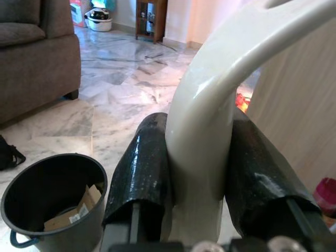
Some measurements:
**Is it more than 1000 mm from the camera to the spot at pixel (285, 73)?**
no

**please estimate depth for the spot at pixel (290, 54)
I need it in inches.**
28.3 in or so.

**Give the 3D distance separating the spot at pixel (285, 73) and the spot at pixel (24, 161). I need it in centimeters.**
About 118.5 cm, straight-line.

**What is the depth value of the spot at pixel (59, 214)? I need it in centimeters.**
About 79.7 cm from the camera.

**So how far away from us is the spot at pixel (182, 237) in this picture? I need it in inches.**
Roughly 3.1 in.

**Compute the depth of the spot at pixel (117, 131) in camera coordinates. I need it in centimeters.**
It's 125.9 cm away.

